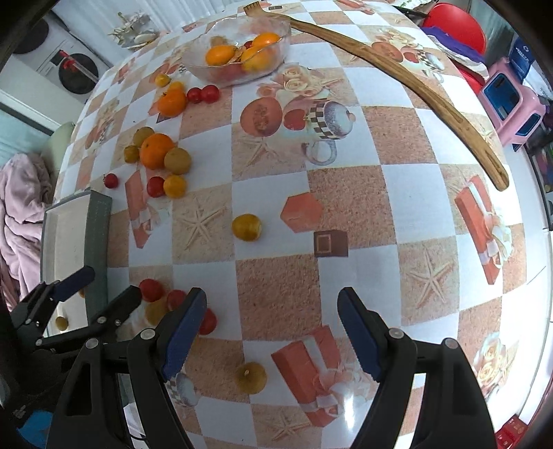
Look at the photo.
Identify whichever of the yellow fruit located at 251,376 and the spot at pixel 337,108 lies farther from the camera. -> Comparing how far the yellow fruit located at 251,376 and the spot at pixel 337,108 are from the camera, the farther is the spot at pixel 337,108.
Work out how far the bench located at 380,193 is from the camera's viewpoint. -> From the lens, the bench located at 380,193 is about 15.0 cm away.
Tell me the distance from the viewpoint to the spot at pixel 432,336. -> The spot at pixel 432,336 lies at roughly 12.3 cm from the camera.
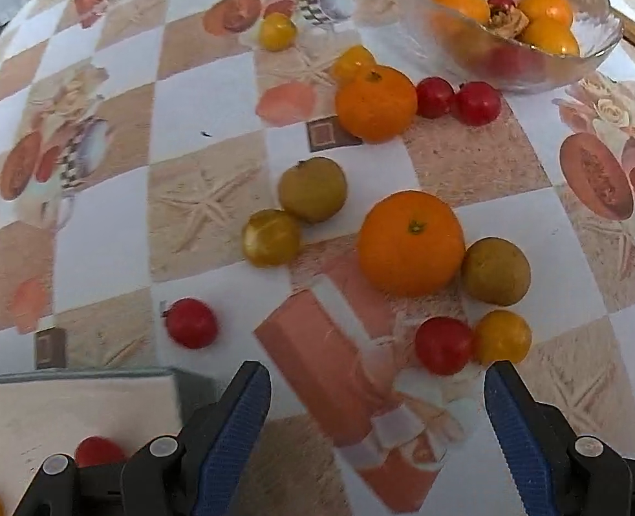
Identify whichever of the grey-rimmed white tray located at 44,381 and the checked tablecloth located at 219,107 lies farther from the camera. -> Comparing how far the grey-rimmed white tray located at 44,381 and the checked tablecloth located at 219,107 are from the camera, the farther is the checked tablecloth.
Work out how far the spot at pixel 591,390 is from the camera's viewpoint. -> From the lens, the spot at pixel 591,390 is about 12.8 cm away.
Tell me the distance from the viewpoint to the spot at pixel 231,444. -> The spot at pixel 231,444 lies at roughly 8.6 cm from the camera.
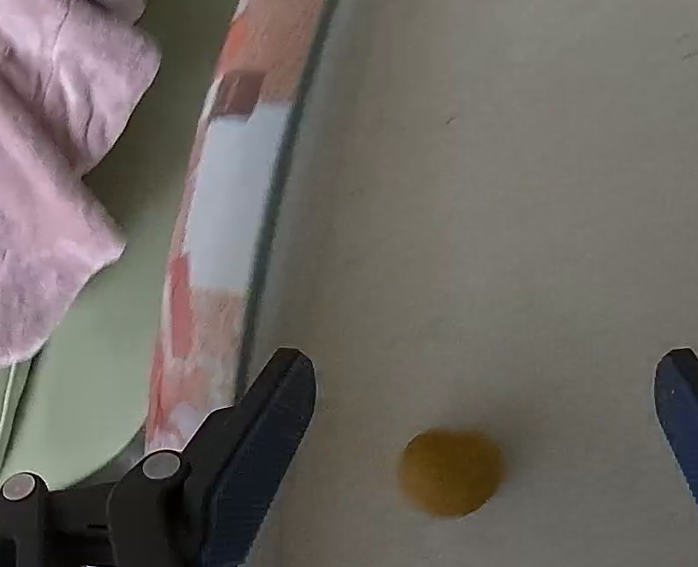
Identify whichever of the spot at pixel 512,356 and the spot at pixel 108,35 lies farther from the camera. -> Comparing how far the spot at pixel 512,356 and the spot at pixel 108,35 are from the camera, the farther is the spot at pixel 108,35.
Work out how far the spot at pixel 648,255 is from the camera's viewpoint. -> From the lens, the spot at pixel 648,255 is about 14.0 cm away.
Tell me the distance from the viewpoint to the spot at pixel 360,327. -> The spot at pixel 360,327 lies at roughly 16.8 cm from the camera.
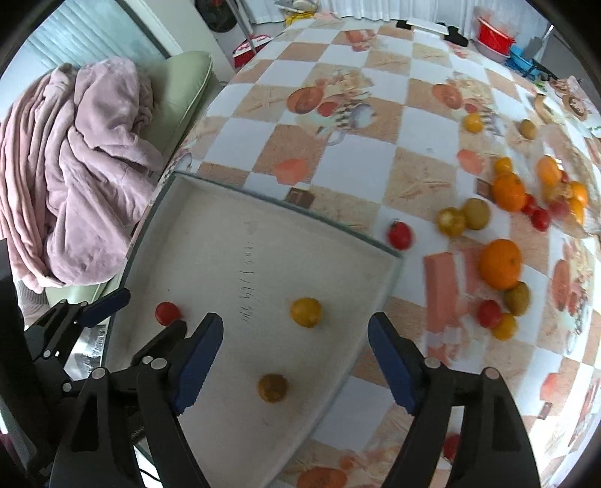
Identify whichever of the spot at pixel 328,234 and the table located at 357,161 lies farther from the camera. -> Comparing how far the spot at pixel 328,234 and the table located at 357,161 are from the camera, the farther is the table located at 357,161.
Work out how far the spot at pixel 150,184 is from the camera's viewpoint. -> From the lens, the spot at pixel 150,184 is about 41.2 cm away.
Tell me the distance from the viewpoint to the spot at pixel 360,392. -> The spot at pixel 360,392 lies at roughly 14.5 cm from the camera.
